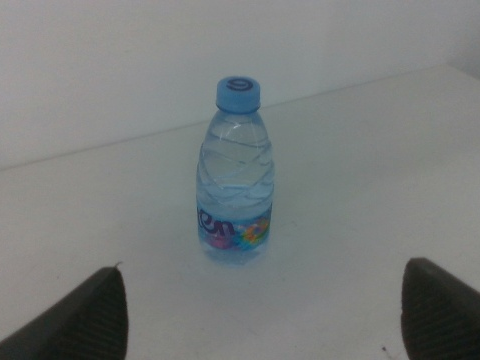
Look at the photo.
**Question:** Tell me whether the jaws would still fall short of the bottle at pixel (238,175) once pushed 14 cm along their axis.
Options: No | Yes
**Answer:** Yes

**Question:** I'm aiming for the bottle at pixel (238,175): left or right from here?
Options: left | right
**Answer:** left

